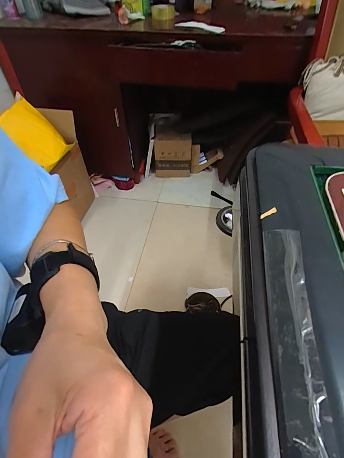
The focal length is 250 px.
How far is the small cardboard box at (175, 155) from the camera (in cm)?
143.1
